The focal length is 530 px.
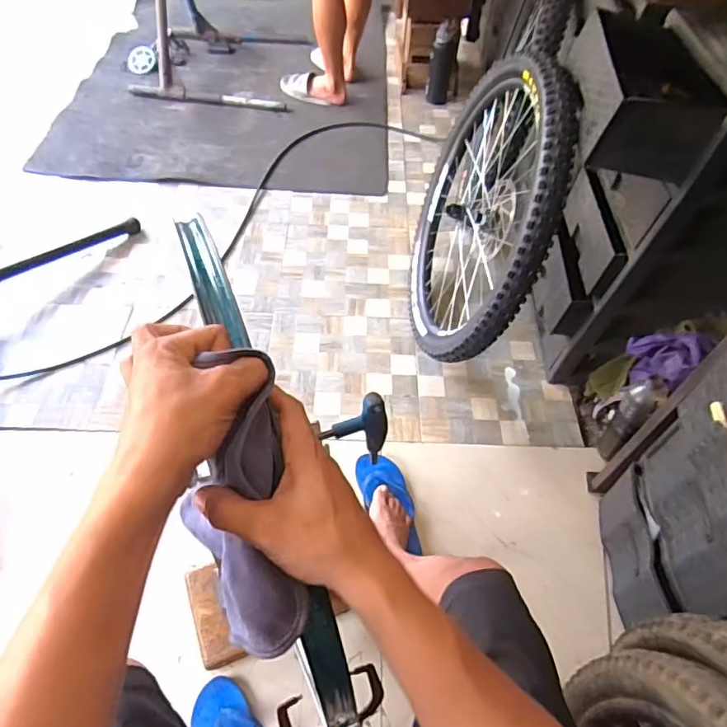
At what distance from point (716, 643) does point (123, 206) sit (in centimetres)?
184.5

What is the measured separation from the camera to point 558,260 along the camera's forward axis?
1274mm

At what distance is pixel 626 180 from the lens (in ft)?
3.63

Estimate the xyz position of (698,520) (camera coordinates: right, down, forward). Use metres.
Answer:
(0.536, 0.251, 0.846)

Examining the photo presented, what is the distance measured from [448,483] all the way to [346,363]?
42.0 cm

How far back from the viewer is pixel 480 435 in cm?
127.3

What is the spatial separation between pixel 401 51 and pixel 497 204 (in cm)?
139.8

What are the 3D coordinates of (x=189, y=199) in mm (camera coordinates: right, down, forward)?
(-581, -548, 1763)

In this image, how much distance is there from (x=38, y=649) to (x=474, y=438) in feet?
3.59

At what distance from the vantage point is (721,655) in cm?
55.1

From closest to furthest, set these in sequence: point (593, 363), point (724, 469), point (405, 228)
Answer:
point (724, 469), point (593, 363), point (405, 228)

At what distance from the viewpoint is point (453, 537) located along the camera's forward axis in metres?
1.11

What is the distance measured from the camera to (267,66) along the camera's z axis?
7.570ft

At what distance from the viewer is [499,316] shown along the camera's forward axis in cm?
102.9

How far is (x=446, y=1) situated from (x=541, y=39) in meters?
1.03

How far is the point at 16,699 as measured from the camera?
9.89 inches

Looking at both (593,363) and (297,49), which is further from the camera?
(297,49)

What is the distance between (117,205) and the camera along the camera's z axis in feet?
5.72

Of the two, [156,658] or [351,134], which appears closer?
[156,658]

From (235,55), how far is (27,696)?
2.60 m

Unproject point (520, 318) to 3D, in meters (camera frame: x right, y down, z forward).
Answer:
(0.436, -0.125, 1.470)

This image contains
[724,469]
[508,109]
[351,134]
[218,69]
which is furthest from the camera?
[218,69]

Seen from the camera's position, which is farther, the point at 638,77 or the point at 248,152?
the point at 248,152
